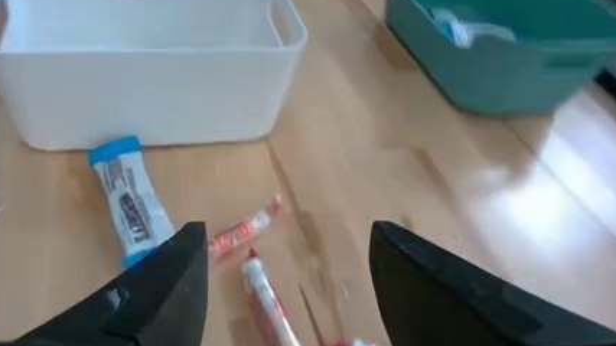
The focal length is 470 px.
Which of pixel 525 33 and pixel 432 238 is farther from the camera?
pixel 525 33

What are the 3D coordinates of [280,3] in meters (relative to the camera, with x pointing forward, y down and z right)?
(0.337, -0.122, -0.020)

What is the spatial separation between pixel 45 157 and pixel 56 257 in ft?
0.259

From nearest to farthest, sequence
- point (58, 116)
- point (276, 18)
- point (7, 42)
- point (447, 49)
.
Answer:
point (58, 116), point (7, 42), point (276, 18), point (447, 49)

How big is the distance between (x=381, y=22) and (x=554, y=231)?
0.271 metres

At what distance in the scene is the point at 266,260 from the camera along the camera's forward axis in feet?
0.891

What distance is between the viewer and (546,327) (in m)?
0.066

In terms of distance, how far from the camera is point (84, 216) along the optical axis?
26.4 cm

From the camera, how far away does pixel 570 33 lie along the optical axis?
1.459 ft

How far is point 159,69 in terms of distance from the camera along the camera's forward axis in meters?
0.263

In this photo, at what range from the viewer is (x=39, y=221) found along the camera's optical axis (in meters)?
0.256

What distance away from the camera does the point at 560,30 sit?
45.4 cm

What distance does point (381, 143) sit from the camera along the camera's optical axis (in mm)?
365

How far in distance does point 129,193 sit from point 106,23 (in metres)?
0.173

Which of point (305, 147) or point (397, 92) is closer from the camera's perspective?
point (305, 147)

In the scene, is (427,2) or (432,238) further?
(427,2)

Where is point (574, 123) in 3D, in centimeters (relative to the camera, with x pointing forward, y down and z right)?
(43.5, -4.4, 23.2)

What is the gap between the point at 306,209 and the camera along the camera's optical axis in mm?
304

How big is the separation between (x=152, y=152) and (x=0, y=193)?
0.095m

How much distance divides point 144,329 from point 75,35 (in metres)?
0.364

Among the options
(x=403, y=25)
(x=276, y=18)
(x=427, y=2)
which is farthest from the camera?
(x=427, y=2)

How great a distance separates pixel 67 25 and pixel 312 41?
8.54 inches

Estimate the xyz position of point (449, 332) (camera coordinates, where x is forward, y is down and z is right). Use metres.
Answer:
(0.077, 0.025, 0.022)
